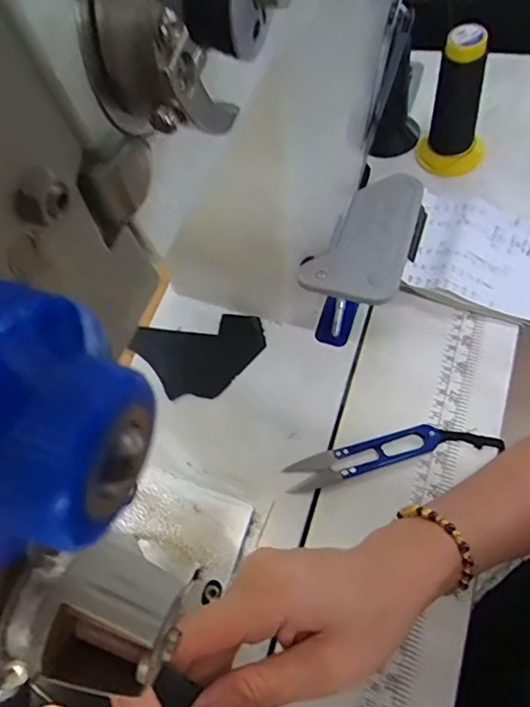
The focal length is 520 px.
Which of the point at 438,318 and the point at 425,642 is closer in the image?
the point at 425,642

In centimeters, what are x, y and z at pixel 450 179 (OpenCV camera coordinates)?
(18.7, -17.5, 52.6)

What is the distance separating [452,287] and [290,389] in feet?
0.534

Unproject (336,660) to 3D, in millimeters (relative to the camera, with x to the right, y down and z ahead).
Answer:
(28, 122, 207)

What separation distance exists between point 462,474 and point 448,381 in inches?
2.97

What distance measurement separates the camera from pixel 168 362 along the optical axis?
0.442m

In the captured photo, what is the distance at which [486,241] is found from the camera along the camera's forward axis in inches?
18.34

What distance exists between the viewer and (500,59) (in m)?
0.619

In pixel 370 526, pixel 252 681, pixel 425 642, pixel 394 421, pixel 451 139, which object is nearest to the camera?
pixel 252 681

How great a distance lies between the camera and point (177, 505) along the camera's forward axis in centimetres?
38.7

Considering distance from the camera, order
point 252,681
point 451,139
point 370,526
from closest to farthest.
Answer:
point 252,681 < point 370,526 < point 451,139

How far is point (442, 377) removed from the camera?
0.425m

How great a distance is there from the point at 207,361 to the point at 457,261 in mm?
232

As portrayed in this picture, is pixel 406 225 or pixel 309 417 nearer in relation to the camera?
pixel 406 225

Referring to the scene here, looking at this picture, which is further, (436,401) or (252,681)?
(436,401)

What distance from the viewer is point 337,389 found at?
0.436 metres

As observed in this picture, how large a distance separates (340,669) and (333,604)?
0.081 ft

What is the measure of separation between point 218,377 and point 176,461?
7.7 cm

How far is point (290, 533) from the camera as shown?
1.252 ft

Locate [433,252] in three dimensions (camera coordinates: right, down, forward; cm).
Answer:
(15.0, -9.0, 46.5)

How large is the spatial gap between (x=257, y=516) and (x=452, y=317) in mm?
233

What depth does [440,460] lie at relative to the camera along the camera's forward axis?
394 mm

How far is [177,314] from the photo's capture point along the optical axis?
0.466 meters
